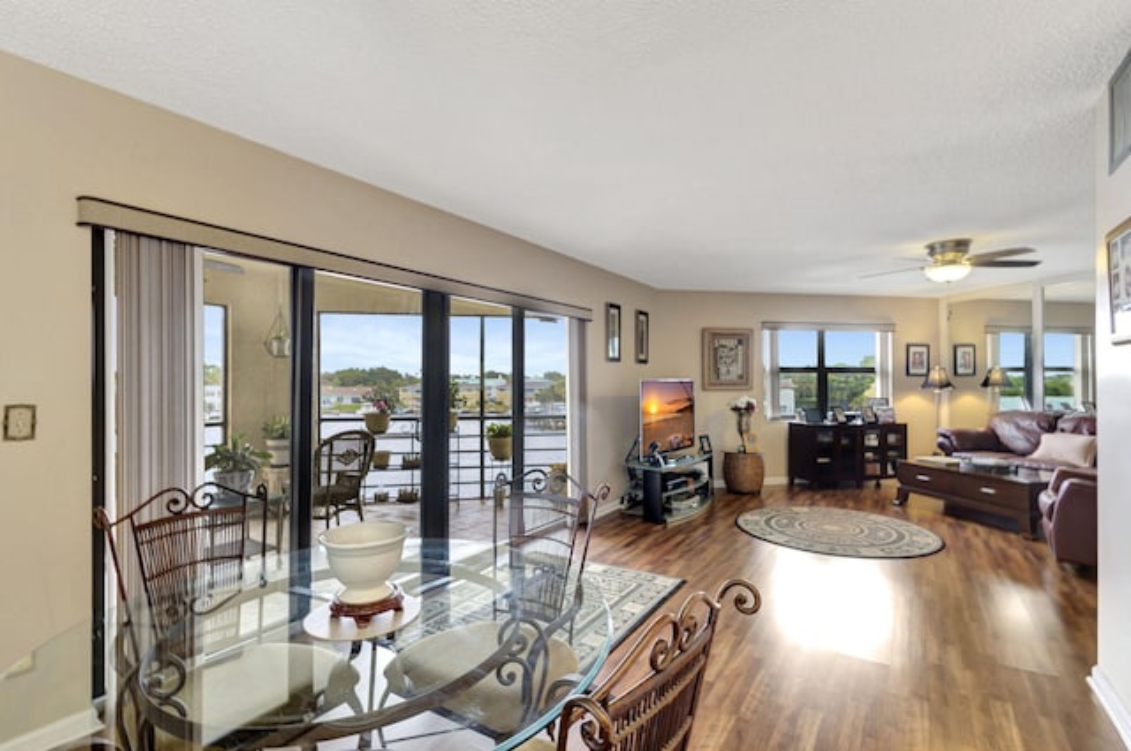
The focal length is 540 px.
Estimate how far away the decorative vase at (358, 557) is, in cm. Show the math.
Edge pixels: (319, 537), (407, 537)
Actual span: about 27.0 cm
Span in the image = 407 - 319 = 88 px
Depth = focal length * actual span / span in the image = 540 * 27.0 / 88 = 165.7 cm
